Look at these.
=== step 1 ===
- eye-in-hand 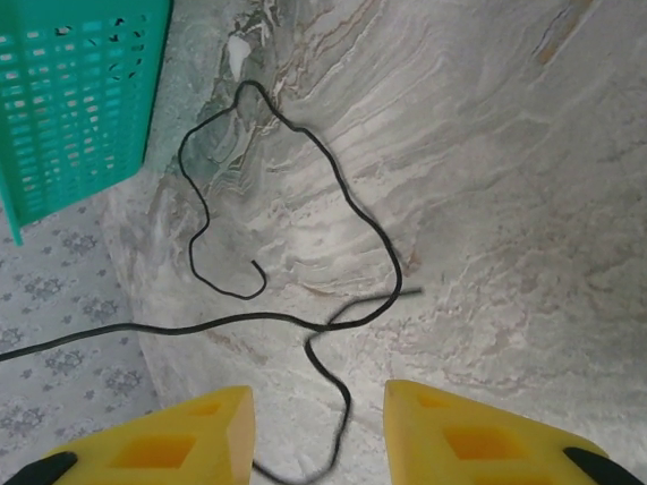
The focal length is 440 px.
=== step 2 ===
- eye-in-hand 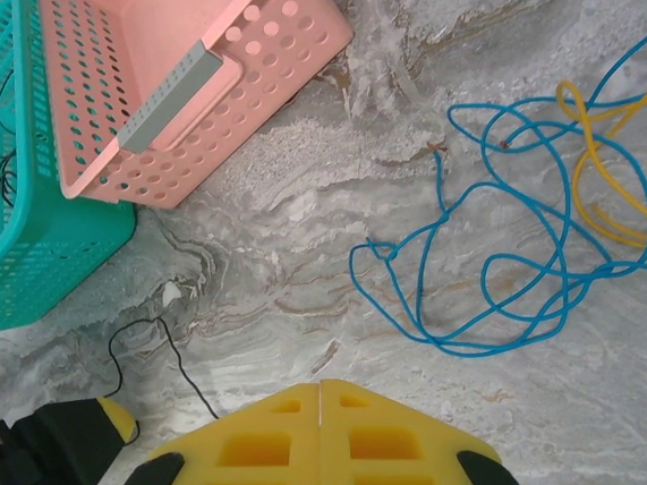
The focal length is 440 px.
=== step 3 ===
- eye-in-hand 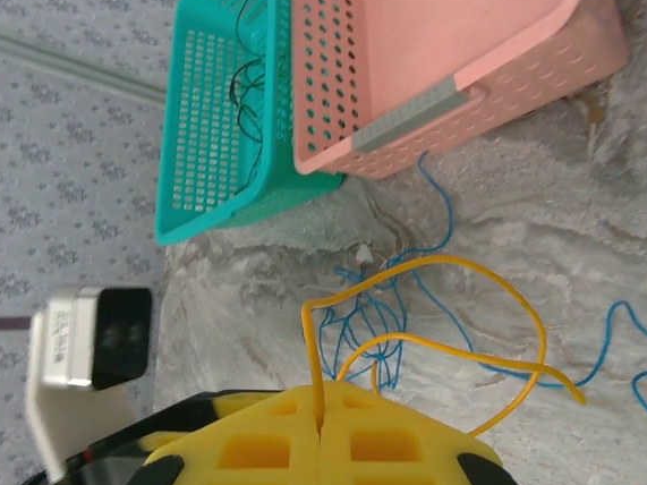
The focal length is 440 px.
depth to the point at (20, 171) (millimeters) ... 737
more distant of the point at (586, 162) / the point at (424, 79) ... point at (424, 79)
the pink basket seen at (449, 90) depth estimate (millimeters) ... 229
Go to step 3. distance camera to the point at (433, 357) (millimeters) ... 315
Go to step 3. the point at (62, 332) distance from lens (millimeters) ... 183
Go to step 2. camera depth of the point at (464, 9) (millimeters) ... 236
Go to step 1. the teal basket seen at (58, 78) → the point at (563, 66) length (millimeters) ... 238
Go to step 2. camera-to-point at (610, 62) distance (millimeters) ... 192
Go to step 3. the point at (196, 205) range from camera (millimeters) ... 541
